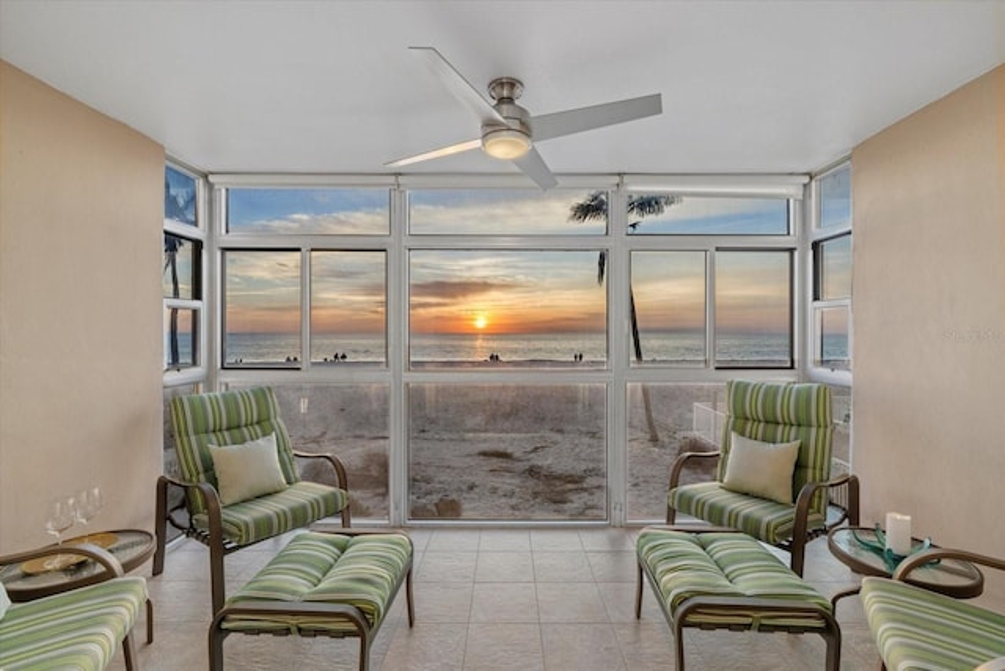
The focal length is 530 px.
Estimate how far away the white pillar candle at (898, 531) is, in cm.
223.2
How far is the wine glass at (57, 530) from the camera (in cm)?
233.0
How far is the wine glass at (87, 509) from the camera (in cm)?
241.6
